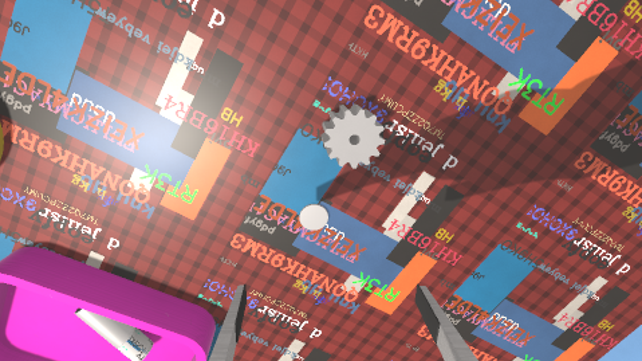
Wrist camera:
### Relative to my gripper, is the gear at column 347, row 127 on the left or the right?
right

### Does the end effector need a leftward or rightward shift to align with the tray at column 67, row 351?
left

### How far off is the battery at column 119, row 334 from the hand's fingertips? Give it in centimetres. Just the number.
19.5

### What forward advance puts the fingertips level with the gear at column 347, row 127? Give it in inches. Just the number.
2.2

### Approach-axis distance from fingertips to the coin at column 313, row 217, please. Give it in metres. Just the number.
0.078

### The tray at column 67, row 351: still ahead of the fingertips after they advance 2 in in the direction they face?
yep

